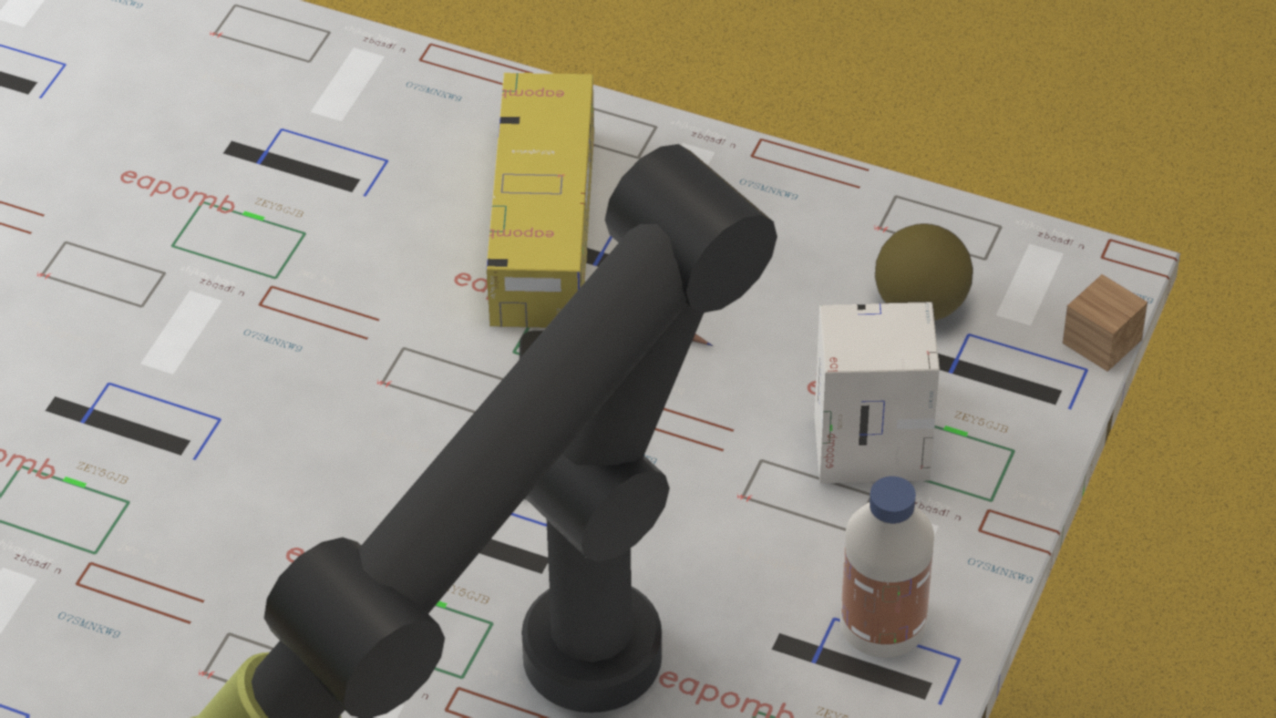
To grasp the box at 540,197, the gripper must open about 0.07 m.
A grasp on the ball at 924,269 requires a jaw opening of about 0.07 m.
